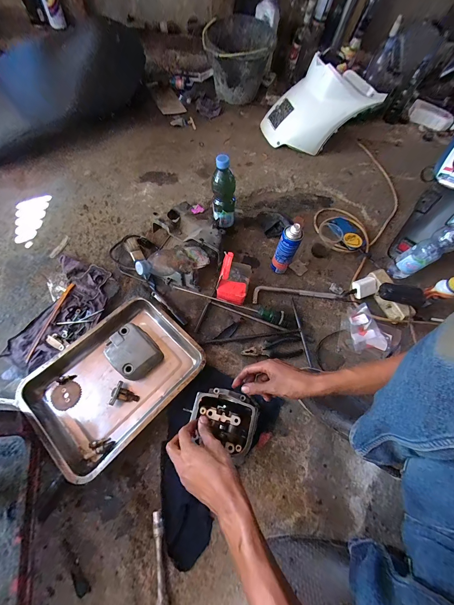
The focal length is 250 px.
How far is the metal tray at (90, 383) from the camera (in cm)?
56.9
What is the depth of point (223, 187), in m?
0.659
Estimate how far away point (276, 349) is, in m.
0.623
